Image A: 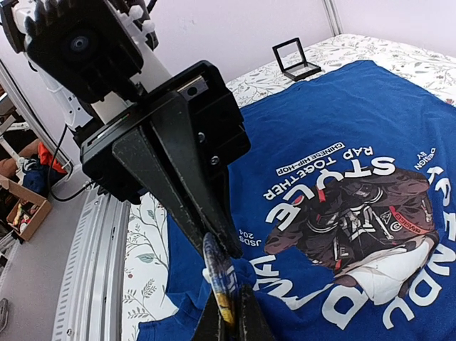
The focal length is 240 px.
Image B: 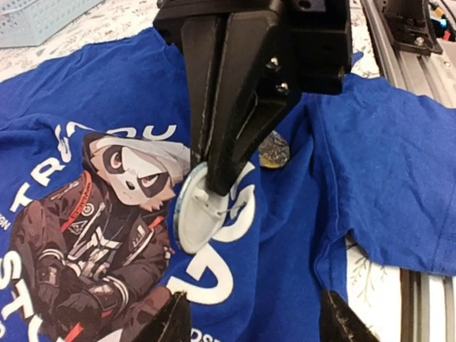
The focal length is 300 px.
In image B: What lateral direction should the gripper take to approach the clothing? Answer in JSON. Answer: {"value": "left"}
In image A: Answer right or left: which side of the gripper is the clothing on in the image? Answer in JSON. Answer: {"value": "right"}
